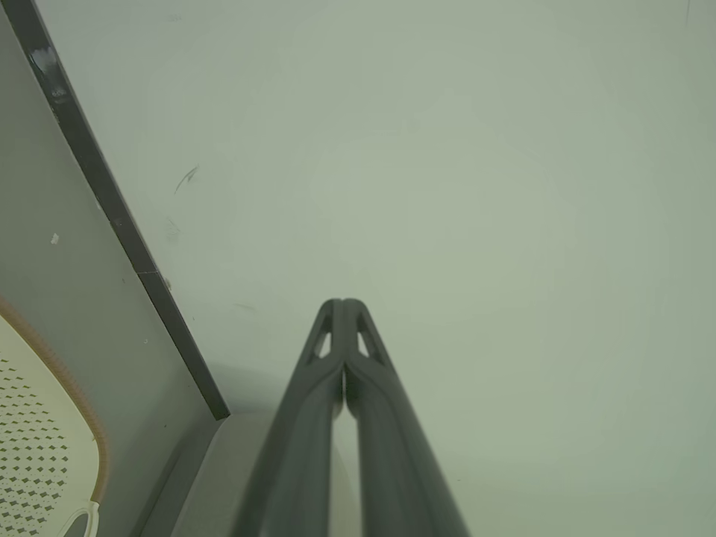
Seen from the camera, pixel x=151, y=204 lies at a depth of 22.5 inches.
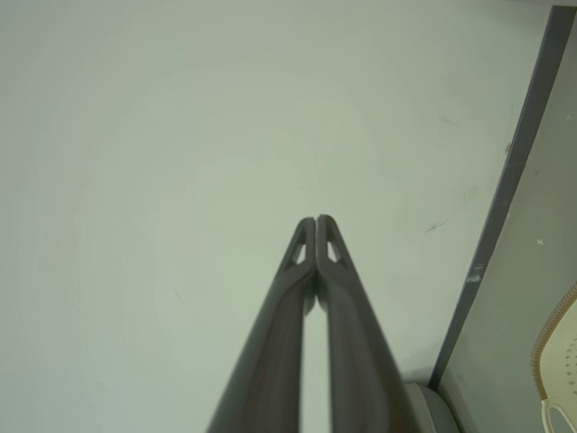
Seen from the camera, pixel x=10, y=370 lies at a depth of 35.0 inches.
